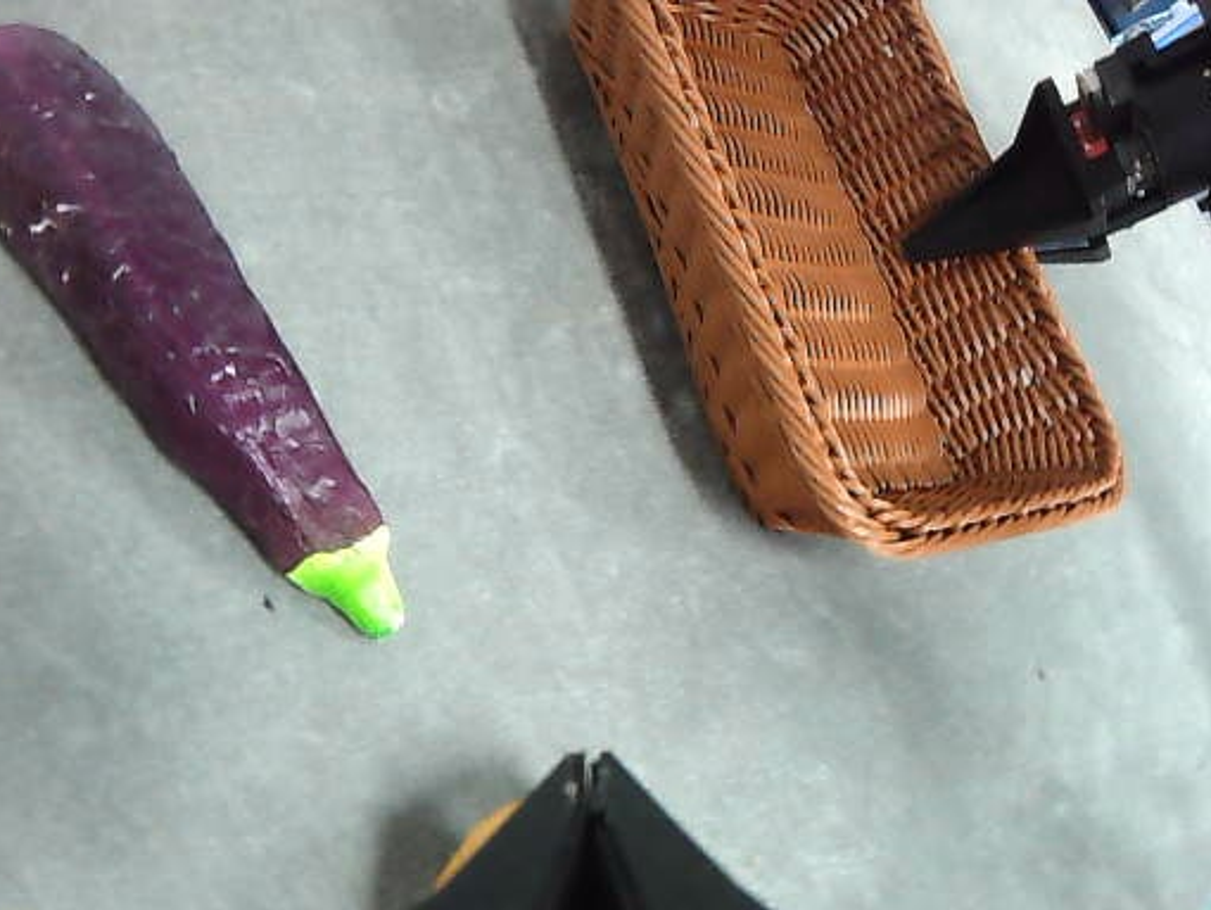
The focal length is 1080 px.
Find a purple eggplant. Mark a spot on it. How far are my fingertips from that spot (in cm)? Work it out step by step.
Where the fingertips would meet: at (587, 789), depth ≈ 13.3 cm
Purple eggplant: at (169, 307), depth ≈ 25.0 cm
Forward = object depth - fingertip depth = 25.0 - 13.3 = 11.7 cm
Right of the fingertips ≈ -9.7 cm
Down from the fingertips ≈ -8.8 cm
Total distance = sqrt(forward^2 + right^2 + down^2) = sqrt(11.7^2 + (-9.7)^2 + (-8.8)^2) = 17.6 cm
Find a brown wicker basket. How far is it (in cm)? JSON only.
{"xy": [856, 283], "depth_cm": 48.4}
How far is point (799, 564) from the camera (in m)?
0.40
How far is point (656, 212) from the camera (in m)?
0.40
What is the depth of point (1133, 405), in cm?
62.6
